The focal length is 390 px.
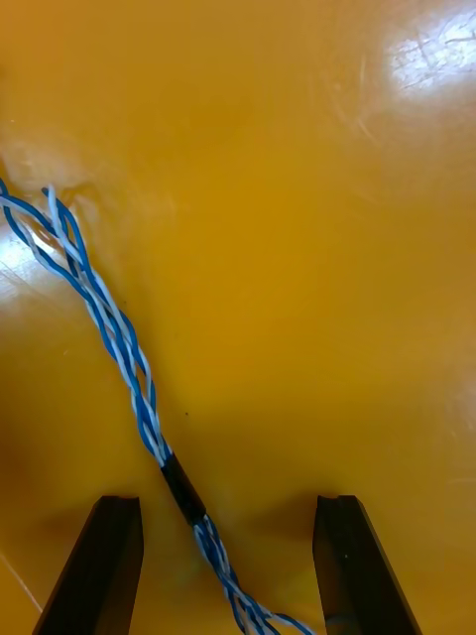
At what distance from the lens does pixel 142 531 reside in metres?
0.107

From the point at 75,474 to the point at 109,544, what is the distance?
0.025 m

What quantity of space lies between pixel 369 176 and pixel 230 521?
3.75 inches

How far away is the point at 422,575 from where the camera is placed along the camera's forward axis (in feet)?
0.367

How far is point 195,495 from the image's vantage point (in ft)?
0.341

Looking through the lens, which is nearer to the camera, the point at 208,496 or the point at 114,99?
the point at 114,99

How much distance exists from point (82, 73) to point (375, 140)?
0.209 ft

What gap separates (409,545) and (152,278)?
0.102m

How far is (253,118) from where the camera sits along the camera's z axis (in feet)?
0.274

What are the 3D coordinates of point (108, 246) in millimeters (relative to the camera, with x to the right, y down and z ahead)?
(-28, -16, 89)

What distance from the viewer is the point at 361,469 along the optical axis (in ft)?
0.340

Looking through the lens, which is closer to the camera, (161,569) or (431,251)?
(431,251)

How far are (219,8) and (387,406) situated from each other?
9.8 cm

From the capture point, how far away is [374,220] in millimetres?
89

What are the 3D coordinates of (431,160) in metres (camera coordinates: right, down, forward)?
(0.045, -0.035, 0.086)

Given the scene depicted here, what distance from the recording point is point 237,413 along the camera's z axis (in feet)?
0.327

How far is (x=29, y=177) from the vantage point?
0.086 metres

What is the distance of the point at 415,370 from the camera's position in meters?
0.097

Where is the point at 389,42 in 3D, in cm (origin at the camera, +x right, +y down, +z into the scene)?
(3.3, -5.7, 8.0)
